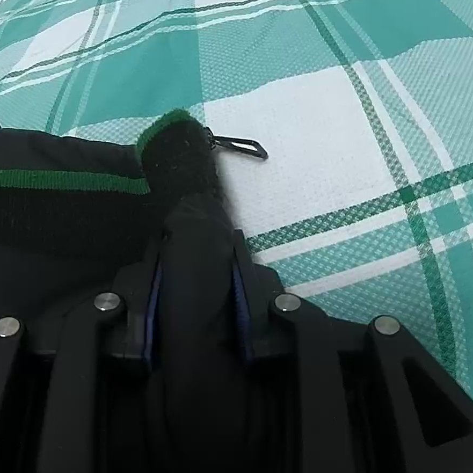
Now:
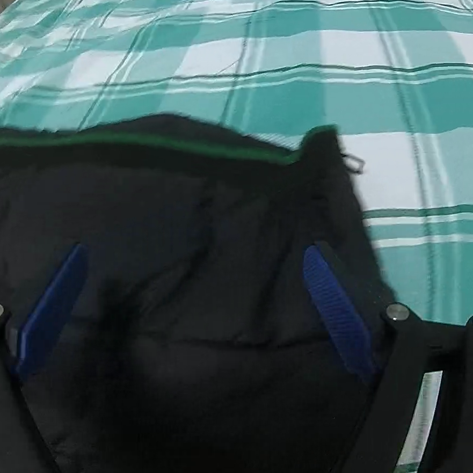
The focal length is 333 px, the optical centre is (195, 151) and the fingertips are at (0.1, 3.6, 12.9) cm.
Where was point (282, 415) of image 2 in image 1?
out of view
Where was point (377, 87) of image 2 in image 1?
[279, 16]
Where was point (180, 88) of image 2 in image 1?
[13, 85]
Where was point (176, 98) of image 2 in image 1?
[6, 99]
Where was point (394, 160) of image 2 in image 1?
[329, 112]
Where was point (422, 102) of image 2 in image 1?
[351, 22]
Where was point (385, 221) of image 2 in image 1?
[335, 237]
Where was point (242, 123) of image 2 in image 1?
[77, 111]
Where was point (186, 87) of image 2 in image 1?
[20, 83]
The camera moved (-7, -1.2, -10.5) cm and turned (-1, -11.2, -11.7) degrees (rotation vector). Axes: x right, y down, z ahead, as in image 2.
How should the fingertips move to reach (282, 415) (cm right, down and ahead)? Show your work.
Same point in image 1: out of view, so can't triangulate
Depth ≈ 11.4 cm
Right of the camera ≈ 4.0 cm
Down from the camera ≈ 12.2 cm
From the fingertips = (right, down, depth) - fingertips = (4.0, 12.2, 11.4) - (0.1, 3.6, 12.9) = (3.9, 8.6, -1.5) cm
Between the fingers? no
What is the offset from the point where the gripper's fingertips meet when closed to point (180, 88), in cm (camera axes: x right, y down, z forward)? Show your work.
Same point in image 1: (13, 85)
Lens distortion: too large to triangulate
Depth ≈ 37.2 cm
Right of the camera = (x - centre x) × depth / focal length = (180 - 195) × 37.2 / 333 = -1.7 cm
Down from the camera = (y - centre y) × depth / focal length = (88 - 151) × 37.2 / 333 = -7.0 cm
From the fingertips = (right, down, depth) - fingertips = (-1.7, -7.0, 37.2) - (0.1, 3.6, 12.9) = (-1.8, -10.6, 24.3) cm
Between the fingers? no
